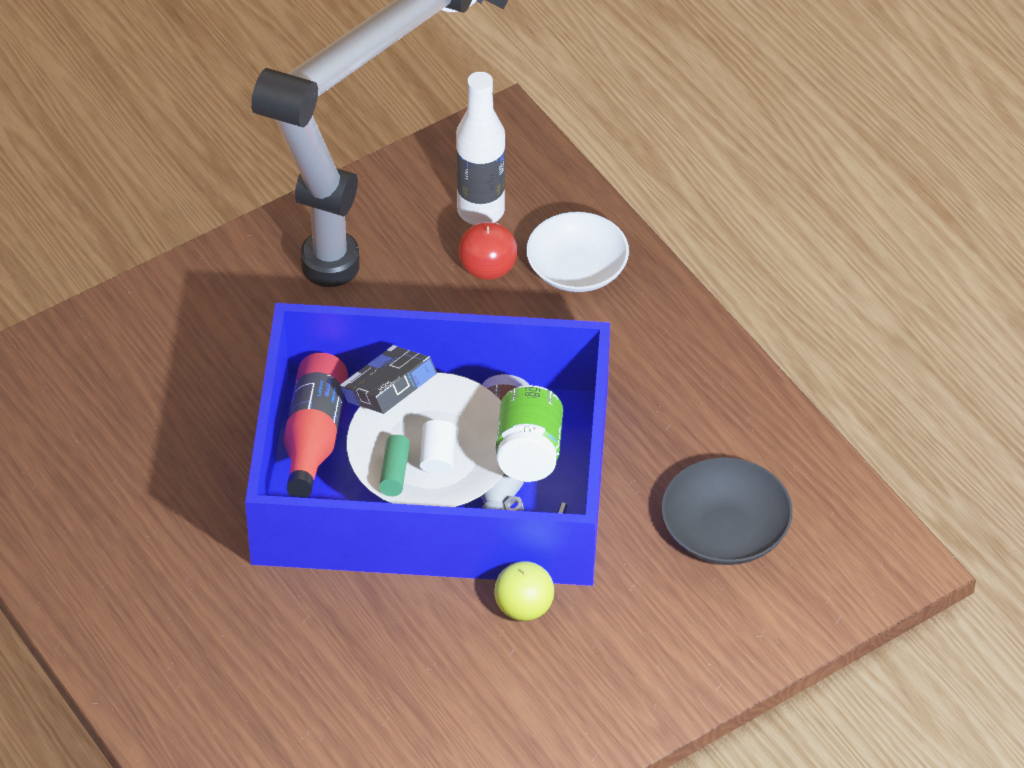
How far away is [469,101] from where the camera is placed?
4425 millimetres

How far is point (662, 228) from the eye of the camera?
218.08 inches

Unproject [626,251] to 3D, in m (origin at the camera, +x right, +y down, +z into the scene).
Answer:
(0.142, -0.164, 4.497)

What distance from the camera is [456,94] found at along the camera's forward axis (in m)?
5.717

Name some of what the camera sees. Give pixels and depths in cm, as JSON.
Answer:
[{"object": "box", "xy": [388, 379], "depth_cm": 425.1}, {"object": "cylinder", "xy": [394, 465], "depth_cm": 420.5}]

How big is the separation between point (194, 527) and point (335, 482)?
6.95 inches

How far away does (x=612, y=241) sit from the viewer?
14.856 feet

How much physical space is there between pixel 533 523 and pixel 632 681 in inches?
8.36

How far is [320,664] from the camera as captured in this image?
4.142 metres

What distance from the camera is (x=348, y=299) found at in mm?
4489

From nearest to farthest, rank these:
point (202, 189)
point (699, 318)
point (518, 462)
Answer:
point (518, 462), point (699, 318), point (202, 189)

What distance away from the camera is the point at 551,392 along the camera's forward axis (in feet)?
13.829

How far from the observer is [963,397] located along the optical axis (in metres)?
5.331

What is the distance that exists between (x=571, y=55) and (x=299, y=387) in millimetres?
1592

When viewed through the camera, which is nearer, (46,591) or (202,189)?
(46,591)

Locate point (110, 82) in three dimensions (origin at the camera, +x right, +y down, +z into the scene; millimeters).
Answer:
(-635, -477, 5731)

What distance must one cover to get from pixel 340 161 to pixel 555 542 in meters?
1.595
